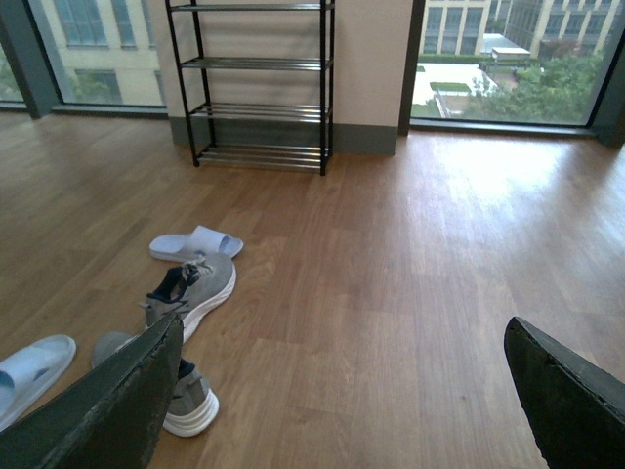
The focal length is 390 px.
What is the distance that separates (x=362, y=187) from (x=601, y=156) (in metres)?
1.03

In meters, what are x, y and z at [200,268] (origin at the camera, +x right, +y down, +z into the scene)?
(-0.236, 0.061, 0.820)

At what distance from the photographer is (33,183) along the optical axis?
1.34m

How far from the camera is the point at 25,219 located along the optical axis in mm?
1126

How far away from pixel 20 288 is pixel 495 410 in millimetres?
1004

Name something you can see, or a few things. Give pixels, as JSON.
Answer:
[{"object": "sneaker", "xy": [196, 282]}]

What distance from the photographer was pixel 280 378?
67.9cm

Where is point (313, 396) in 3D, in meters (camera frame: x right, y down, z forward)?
(0.002, 0.263, 0.651)

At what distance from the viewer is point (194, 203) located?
1.23 metres

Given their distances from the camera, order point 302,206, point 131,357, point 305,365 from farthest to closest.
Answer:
point 302,206 > point 305,365 > point 131,357

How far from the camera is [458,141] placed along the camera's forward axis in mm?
1761

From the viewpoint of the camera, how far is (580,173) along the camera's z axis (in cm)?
143.5

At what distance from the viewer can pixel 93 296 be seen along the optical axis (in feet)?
2.80

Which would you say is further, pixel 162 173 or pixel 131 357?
pixel 162 173

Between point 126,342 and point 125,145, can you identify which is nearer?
point 126,342

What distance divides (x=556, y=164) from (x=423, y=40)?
2.558ft

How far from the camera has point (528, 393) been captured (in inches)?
3.48

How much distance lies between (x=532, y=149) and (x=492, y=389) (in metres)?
1.34
